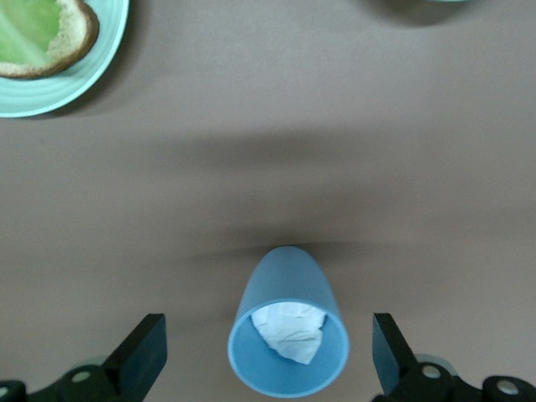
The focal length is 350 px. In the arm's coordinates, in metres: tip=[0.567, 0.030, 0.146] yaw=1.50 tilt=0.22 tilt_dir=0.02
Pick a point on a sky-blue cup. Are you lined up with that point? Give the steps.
Sky-blue cup: pixel (286, 275)
Spot straight below the gripper: (276, 207)
Offset right in the image ≈ 0.007 m
Offset up in the image ≈ -0.029 m
Image right, in the arm's axes = (cos(yaw), sin(yaw)) = (cos(1.50), sin(1.50)) = (0.071, 0.997)
Image up, in the arm's axes = (-sin(yaw), cos(yaw)) = (-0.997, 0.071)
Move = offset right × image right + offset up × image up = 0.007 × (0.071, 0.997) + (-0.029) × (-0.997, 0.071) = (0.029, 0.005) m
Goal = tip + move = (0.567, 0.030) + (0.029, 0.005) = (0.596, 0.035) m
Distance to move = √(0.029² + 0.005²) = 0.029 m
Lined up (within 0.02 m)? 0.029 ≥ 0.02, so no
